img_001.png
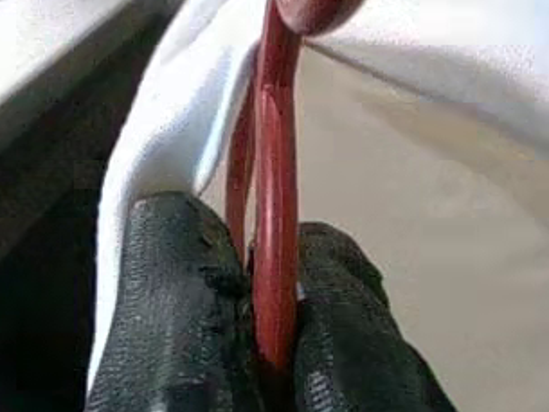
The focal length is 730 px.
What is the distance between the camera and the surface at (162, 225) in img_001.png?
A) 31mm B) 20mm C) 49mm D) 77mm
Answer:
D
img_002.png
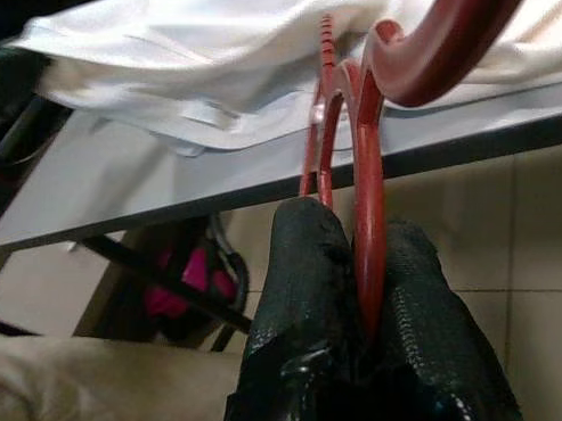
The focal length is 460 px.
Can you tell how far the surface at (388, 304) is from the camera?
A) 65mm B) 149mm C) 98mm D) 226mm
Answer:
A
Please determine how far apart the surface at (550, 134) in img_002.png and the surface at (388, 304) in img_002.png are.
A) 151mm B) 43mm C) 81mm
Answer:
A
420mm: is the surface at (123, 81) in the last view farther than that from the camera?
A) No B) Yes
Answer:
A
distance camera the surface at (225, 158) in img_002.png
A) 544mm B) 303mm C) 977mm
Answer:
B
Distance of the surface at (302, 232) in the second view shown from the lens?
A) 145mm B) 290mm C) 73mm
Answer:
C
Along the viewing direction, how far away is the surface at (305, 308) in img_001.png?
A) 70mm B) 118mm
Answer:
A
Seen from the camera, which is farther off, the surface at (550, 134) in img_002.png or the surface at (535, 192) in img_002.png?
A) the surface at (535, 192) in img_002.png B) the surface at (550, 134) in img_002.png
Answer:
A
